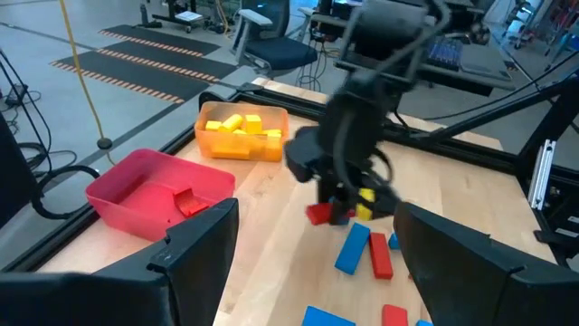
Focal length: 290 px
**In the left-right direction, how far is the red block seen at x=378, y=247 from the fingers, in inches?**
4.9in to the right

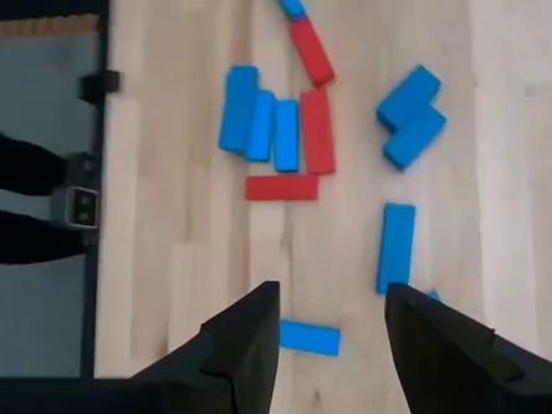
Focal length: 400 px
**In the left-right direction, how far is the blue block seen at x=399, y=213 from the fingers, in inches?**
3.4in to the right

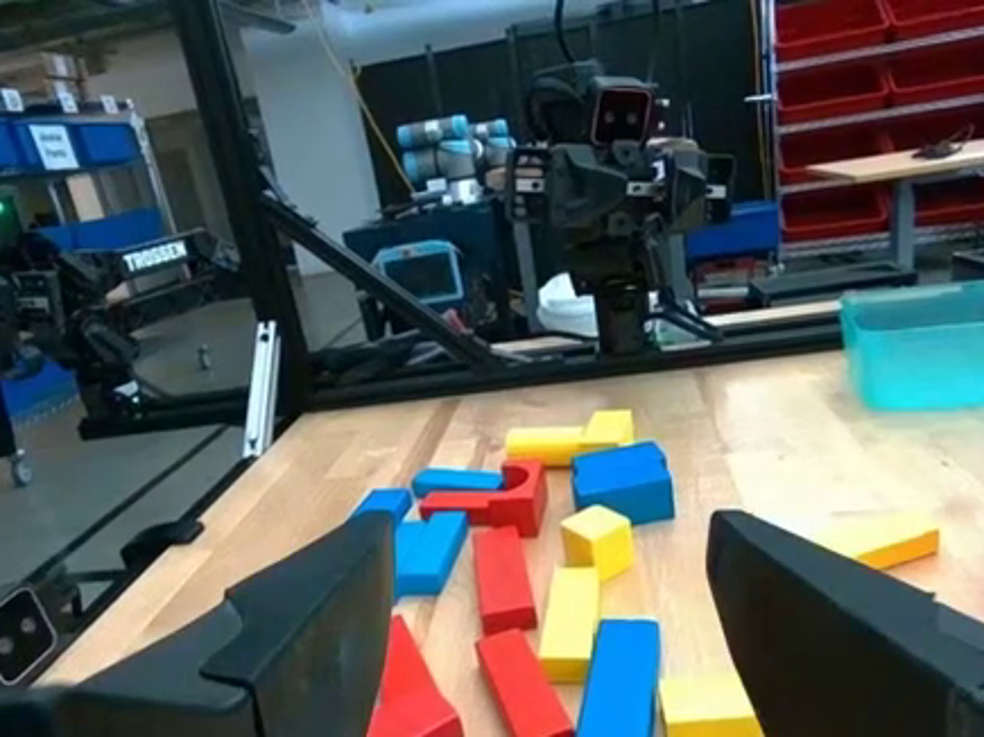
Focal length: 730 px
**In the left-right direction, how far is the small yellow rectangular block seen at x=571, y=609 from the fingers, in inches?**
1.2in to the right

